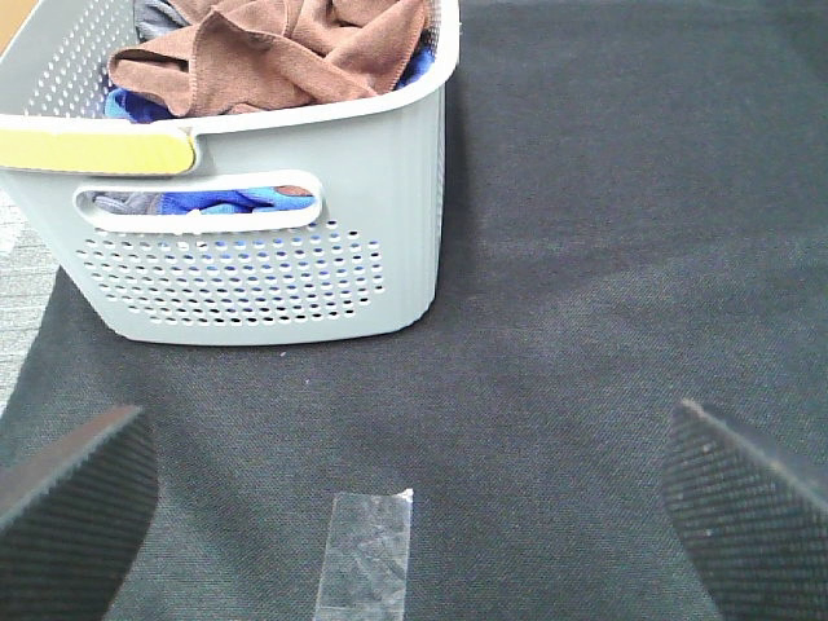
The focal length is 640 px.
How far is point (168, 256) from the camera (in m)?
0.353
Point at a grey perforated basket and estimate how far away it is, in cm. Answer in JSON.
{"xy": [260, 272], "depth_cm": 36.1}
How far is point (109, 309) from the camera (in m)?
0.399
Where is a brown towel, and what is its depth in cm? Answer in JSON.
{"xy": [278, 53], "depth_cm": 43.4}
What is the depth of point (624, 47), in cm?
63.5
